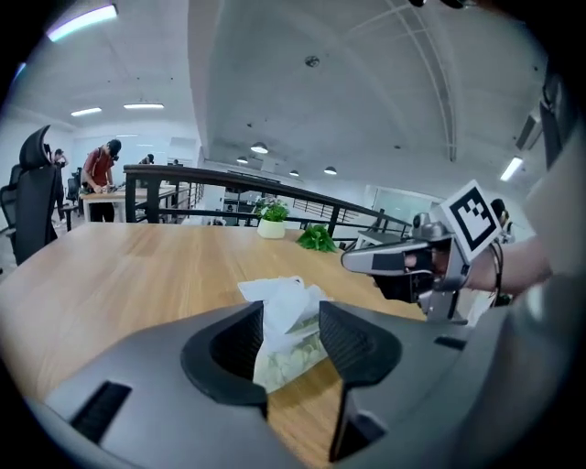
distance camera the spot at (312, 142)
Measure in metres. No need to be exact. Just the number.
4.51
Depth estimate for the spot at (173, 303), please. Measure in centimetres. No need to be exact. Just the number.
18
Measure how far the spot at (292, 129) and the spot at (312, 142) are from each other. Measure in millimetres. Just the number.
935
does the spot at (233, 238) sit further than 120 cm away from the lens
no
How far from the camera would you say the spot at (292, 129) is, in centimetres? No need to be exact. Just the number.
394
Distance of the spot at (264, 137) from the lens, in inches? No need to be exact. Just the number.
178
